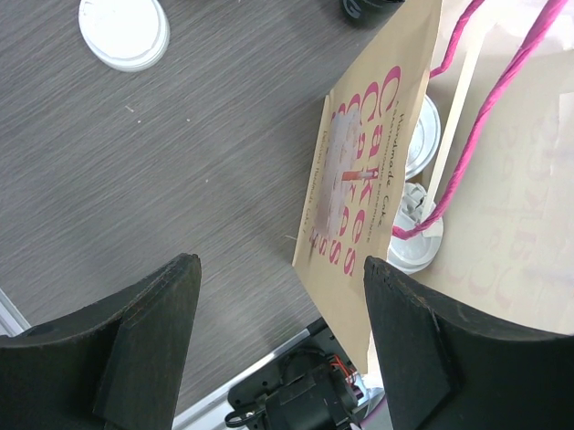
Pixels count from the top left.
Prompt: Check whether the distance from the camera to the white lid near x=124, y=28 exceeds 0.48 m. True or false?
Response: false

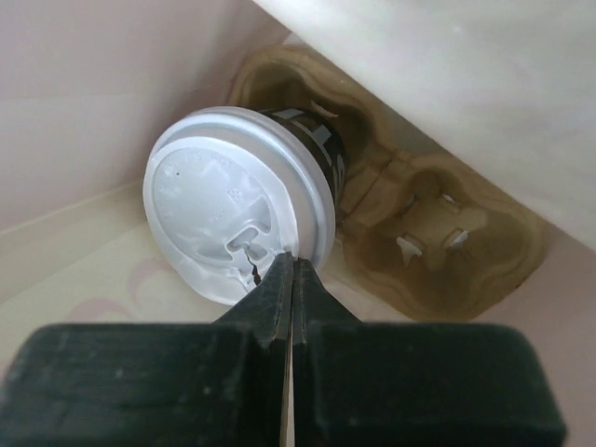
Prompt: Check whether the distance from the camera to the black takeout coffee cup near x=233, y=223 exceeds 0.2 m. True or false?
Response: false

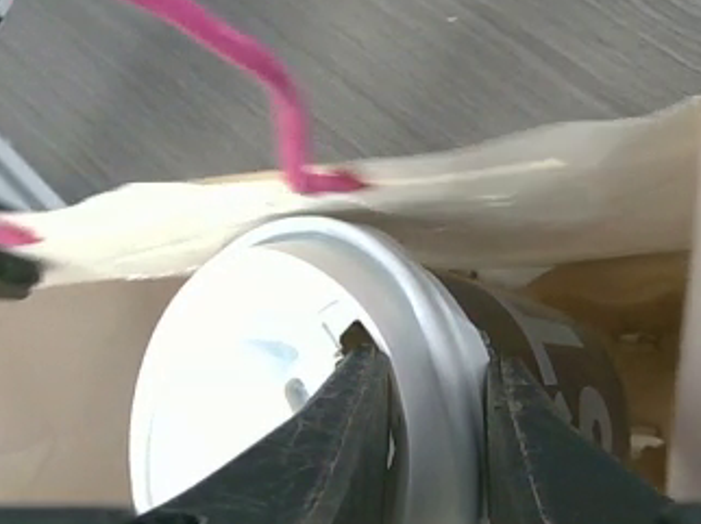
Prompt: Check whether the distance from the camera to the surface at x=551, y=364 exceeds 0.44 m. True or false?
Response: false

